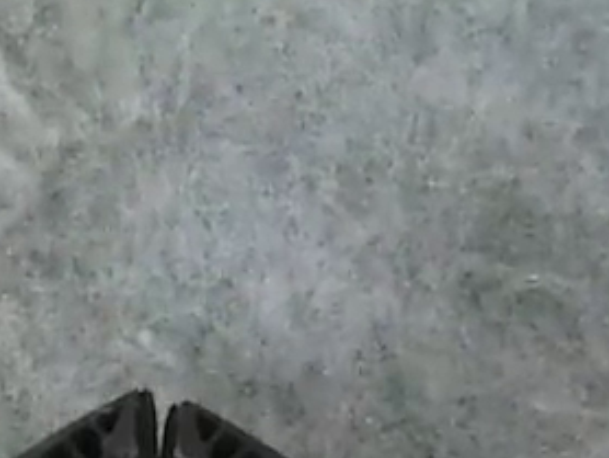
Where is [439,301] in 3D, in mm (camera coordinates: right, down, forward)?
(23, 13, 175)

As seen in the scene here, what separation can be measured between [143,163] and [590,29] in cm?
9.1

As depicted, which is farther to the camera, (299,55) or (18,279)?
(299,55)

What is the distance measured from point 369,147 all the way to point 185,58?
0.036m

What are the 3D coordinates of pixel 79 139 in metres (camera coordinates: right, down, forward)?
(-0.037, -0.015, 0.162)

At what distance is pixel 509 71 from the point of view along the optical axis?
0.190 m

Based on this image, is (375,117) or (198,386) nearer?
(198,386)

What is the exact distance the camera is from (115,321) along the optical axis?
0.516 ft

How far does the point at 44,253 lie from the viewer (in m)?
0.156

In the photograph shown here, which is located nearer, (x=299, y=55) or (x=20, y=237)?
(x=20, y=237)

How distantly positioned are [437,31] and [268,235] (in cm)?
5.2

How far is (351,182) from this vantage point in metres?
0.175

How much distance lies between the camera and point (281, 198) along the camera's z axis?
0.560 feet

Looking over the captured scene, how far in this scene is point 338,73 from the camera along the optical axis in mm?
180

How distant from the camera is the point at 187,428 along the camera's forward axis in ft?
0.402

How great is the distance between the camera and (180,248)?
163 mm

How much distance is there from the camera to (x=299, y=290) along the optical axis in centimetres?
16.8

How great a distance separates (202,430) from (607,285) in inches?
3.59

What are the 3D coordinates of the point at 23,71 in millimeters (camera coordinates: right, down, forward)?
(-47, -26, 162)

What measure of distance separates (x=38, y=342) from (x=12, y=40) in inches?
2.01

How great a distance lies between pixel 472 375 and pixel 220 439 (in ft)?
0.216
